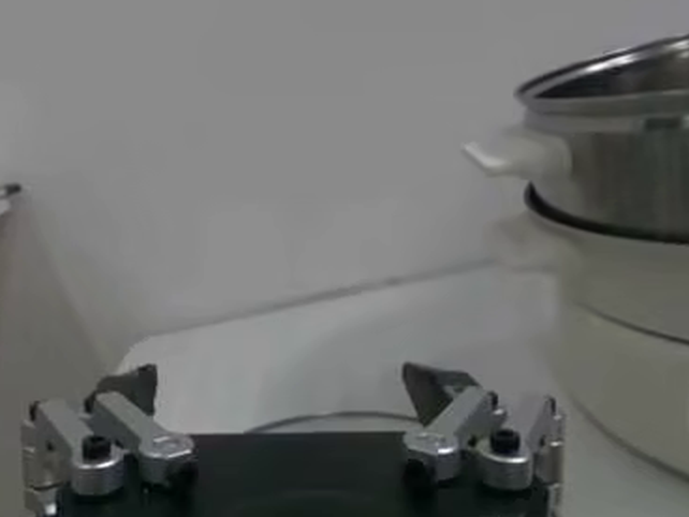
Give me the range from the camera to the surface at <431, 19>. (Unit: millimetres) A rough figure will do. 658 mm.
Tell me if the surface at <573, 276> is nearer to the camera than 700 mm. (Y/N) Y.
How much larger is the depth of the surface at <12, 160> than that of the surface at <506, 235>? (Unit: millimetres) A rough figure will do. 255 mm.
Estimate the distance between the camera and the surface at <227, 332>. (Unit: millimetres) A rough figure will do. 698 mm.
Work out how far the surface at <605, 244> is from the surface at <227, 332>. (Unit: millimetres) A rough figure will do. 453 mm.
What is the distance between the camera and the surface at <605, 244>? (Unit: millimetres) A rough figure will do. 348 mm.
Say whether the surface at <581, 55> is located less than 280 mm from the camera that shot this. (Y/N) N.
